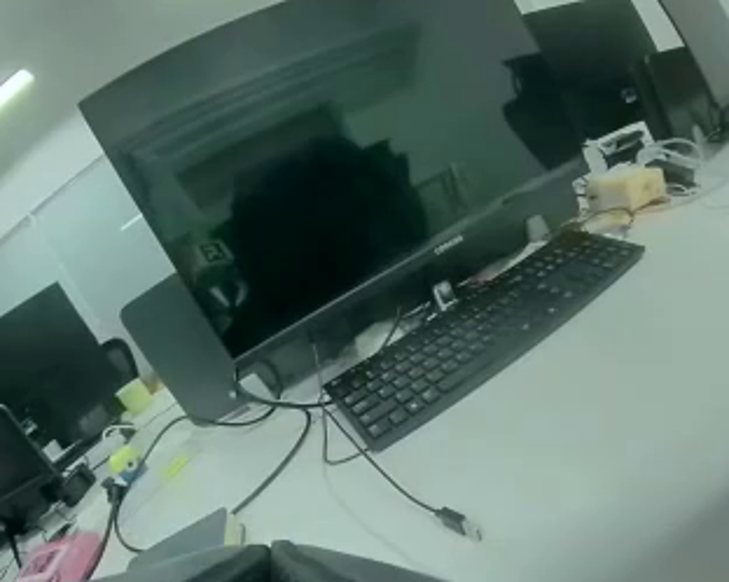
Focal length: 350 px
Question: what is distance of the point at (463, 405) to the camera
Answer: 13.2 inches or so.

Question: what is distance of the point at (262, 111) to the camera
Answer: 15.4 inches or so.

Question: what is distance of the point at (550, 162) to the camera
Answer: 21.6 inches or so.

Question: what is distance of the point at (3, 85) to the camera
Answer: 63.0 inches or so.

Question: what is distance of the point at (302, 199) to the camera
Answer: 16.2 inches or so.

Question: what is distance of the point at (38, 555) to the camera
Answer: 10.5 inches or so.

